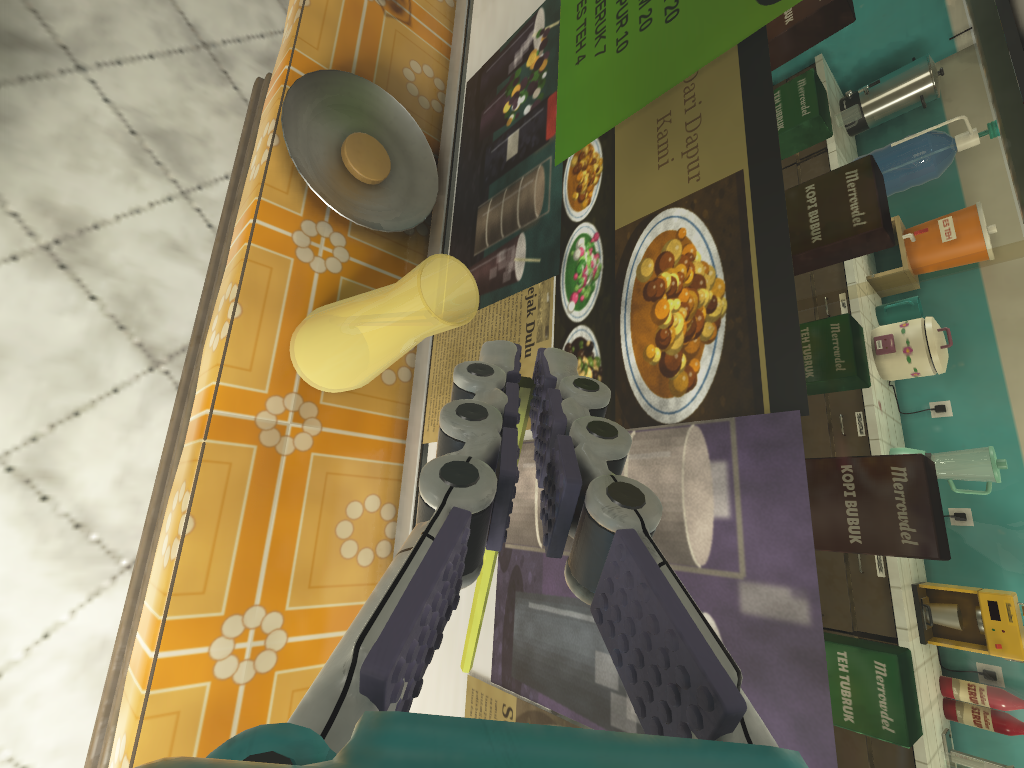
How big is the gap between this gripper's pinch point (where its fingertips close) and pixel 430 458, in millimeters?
384

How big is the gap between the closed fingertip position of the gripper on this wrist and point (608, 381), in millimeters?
216

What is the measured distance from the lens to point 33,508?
0.893 metres

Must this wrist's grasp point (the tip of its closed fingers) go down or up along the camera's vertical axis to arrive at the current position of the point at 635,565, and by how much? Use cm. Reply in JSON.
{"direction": "down", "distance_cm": 2.6}

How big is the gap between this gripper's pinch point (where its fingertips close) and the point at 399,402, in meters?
0.439

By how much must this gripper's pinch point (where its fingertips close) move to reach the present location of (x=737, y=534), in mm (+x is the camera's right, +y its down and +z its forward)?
(120, 78, 113)

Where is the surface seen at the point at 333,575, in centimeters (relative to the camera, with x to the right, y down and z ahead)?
(-18.1, 19.4, 48.4)

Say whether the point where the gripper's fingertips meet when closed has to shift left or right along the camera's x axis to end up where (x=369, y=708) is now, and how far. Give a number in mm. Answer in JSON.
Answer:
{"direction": "left", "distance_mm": 22}

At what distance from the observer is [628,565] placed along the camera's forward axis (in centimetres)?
8.2

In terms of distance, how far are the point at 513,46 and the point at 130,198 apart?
99.3 cm

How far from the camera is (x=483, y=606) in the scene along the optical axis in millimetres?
235

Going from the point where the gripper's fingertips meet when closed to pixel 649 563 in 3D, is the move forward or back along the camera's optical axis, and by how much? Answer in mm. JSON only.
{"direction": "back", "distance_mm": 70}

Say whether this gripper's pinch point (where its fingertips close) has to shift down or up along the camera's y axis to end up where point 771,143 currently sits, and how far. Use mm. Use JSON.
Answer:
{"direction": "up", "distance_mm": 155}

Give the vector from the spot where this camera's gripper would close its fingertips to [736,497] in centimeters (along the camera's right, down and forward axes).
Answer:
(12.1, 5.9, 11.7)

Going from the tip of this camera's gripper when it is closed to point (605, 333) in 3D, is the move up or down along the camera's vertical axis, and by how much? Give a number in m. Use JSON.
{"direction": "up", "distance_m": 0.043}

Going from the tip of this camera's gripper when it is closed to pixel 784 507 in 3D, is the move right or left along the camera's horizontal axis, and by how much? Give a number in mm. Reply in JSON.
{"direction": "right", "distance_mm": 137}

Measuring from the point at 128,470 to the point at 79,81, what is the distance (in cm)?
85.6

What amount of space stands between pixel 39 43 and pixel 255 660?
4.481ft

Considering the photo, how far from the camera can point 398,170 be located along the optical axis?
2.021ft

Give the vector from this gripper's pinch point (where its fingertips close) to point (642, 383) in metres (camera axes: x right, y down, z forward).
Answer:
(0.086, -0.005, 0.182)
